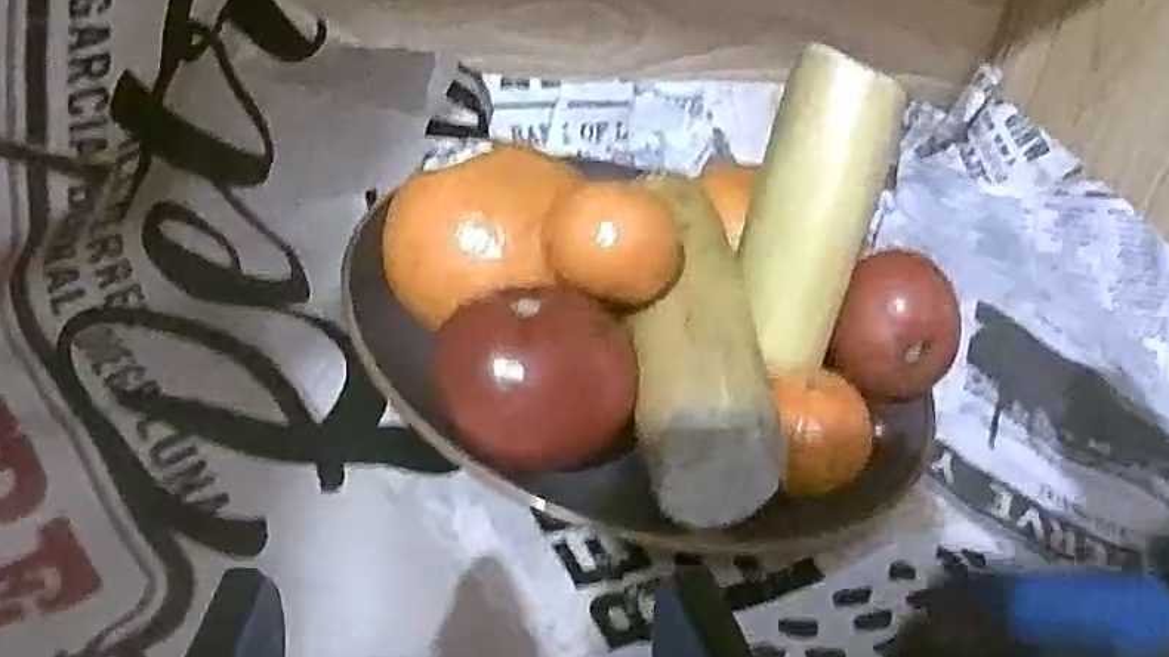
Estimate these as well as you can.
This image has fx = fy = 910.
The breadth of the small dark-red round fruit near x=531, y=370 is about 48 millimeters.
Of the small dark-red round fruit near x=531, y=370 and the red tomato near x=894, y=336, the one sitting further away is the red tomato.
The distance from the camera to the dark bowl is 217 millimeters.
